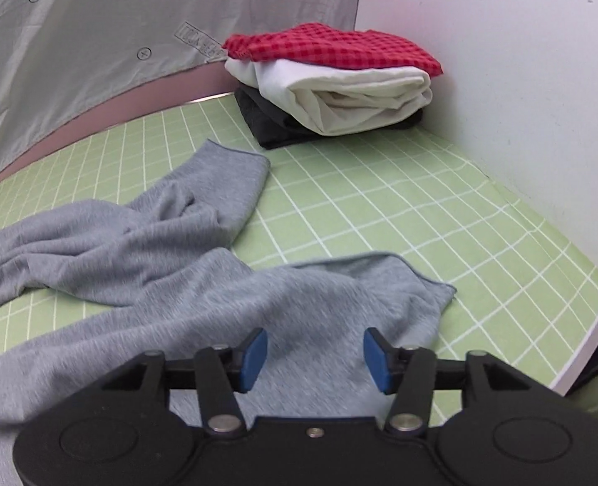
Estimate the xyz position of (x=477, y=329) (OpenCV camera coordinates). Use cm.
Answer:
(14.5, 7.0, 21.6)

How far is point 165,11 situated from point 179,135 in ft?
0.916

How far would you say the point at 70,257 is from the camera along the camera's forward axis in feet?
0.739

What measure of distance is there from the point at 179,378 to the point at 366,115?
37.6 cm

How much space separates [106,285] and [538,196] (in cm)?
48.7

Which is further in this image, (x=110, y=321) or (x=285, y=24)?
(x=285, y=24)

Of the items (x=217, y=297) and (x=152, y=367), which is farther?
(x=217, y=297)

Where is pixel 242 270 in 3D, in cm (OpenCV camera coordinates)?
(-4.4, 2.1, 23.9)

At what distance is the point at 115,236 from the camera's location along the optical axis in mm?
256

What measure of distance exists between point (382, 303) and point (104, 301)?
230mm

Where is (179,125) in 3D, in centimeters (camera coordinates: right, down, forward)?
(-20.8, -20.5, 48.2)

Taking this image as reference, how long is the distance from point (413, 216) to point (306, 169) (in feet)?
0.461

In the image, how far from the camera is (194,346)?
6.92 inches

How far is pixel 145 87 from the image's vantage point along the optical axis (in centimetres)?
51.1

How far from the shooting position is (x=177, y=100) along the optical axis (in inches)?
21.72

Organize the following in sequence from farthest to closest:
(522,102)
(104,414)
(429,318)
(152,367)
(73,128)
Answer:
(73,128)
(522,102)
(429,318)
(152,367)
(104,414)

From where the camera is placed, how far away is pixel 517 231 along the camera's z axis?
11.65 inches

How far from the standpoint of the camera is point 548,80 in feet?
0.767

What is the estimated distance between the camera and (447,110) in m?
0.407

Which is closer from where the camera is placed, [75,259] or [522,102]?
[75,259]

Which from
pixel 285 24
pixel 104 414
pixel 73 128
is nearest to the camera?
pixel 104 414

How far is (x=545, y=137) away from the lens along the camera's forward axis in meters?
0.269

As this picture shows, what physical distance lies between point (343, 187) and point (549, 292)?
0.256 m
